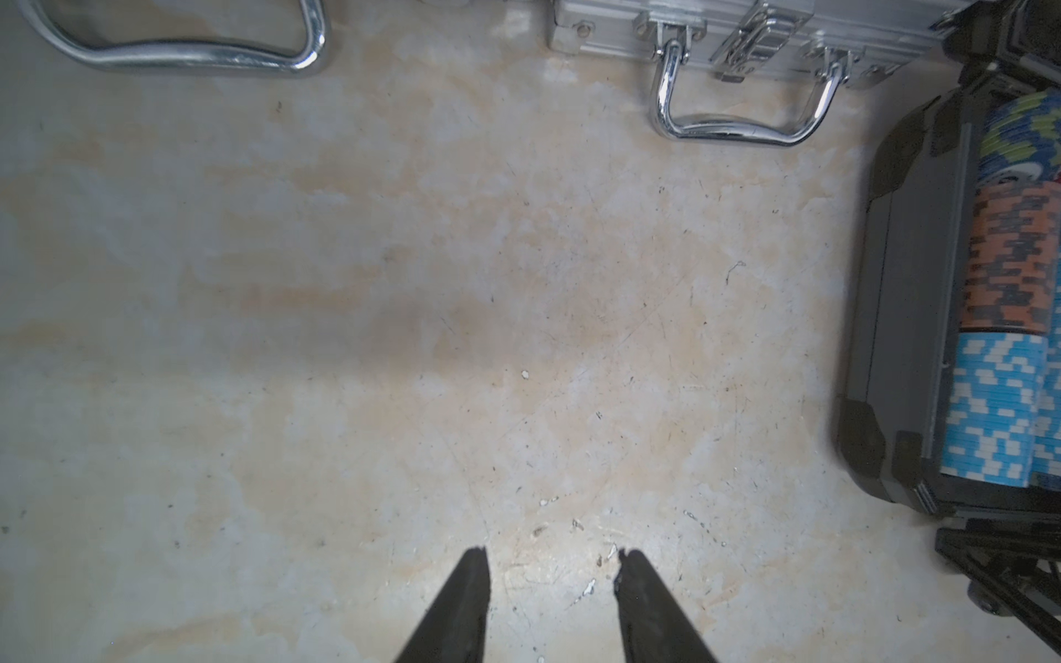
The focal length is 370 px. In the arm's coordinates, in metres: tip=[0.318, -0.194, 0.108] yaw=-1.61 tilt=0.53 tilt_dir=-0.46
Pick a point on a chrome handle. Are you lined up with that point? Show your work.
Chrome handle: pixel (167, 53)
Spot straight below the gripper: (492, 448)
Gap right in the picture ≈ -0.134 m
Gap up in the picture ≈ 0.163 m
Picture right, in the arm's axes = (cos(yaw), sin(yaw)) = (cos(-1.61), sin(-1.61)) = (-0.039, -0.999)
Picture up, in the arm's axes = (-sin(yaw), cos(yaw)) = (0.999, -0.039)
Move = gap right × picture right + gap up × picture up = -0.134 × (-0.039, -0.999) + 0.163 × (0.999, -0.039) = (0.168, 0.128) m
New position = tip + move = (0.318, -0.194) + (0.168, 0.128) = (0.486, -0.066) m
Distance to move = √(0.168² + 0.128²) = 0.211 m
Lined up (within 0.02 m)? 0.211 ≥ 0.02, so no
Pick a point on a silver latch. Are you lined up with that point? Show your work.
Silver latch: pixel (768, 26)
Spot straight below the gripper: (492, 448)
Gap right in the picture ≈ 0.124 m
Gap up in the picture ≈ 0.186 m
Picture right, in the arm's axes = (cos(yaw), sin(yaw)) = (cos(-1.61), sin(-1.61)) = (-0.039, -0.999)
Picture up, in the arm's axes = (-sin(yaw), cos(yaw)) = (0.999, -0.039)
Move = gap right × picture right + gap up × picture up = 0.124 × (-0.039, -0.999) + 0.186 × (0.999, -0.039) = (0.181, -0.131) m
New position = tip + move = (0.318, -0.194) + (0.181, -0.131) = (0.499, -0.325) m
Distance to move = √(0.181² + (-0.131)²) = 0.223 m
Lined up (within 0.02 m)? 0.223 ≥ 0.02, so no
